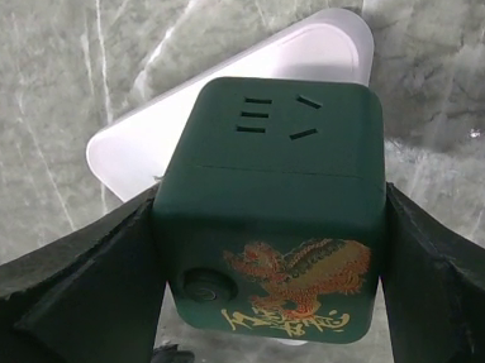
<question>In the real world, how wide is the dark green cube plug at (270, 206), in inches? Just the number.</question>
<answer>2.1</answer>
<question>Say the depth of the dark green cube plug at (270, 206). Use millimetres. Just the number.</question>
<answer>115</answer>
